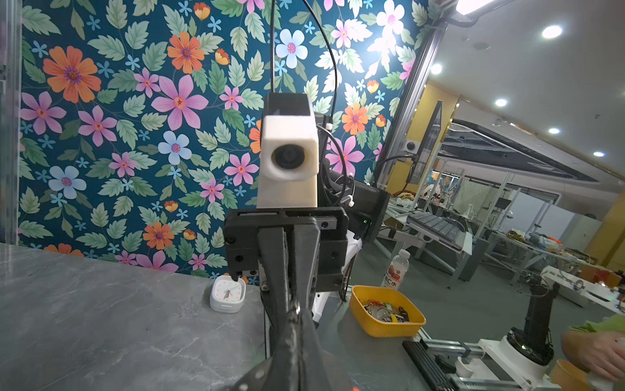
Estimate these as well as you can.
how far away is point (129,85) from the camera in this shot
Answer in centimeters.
57.5

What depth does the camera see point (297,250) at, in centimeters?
15.5

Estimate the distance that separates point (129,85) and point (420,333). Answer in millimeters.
1144

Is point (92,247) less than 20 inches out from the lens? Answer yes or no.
no

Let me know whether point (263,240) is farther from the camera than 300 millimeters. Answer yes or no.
no

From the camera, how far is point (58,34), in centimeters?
52.3

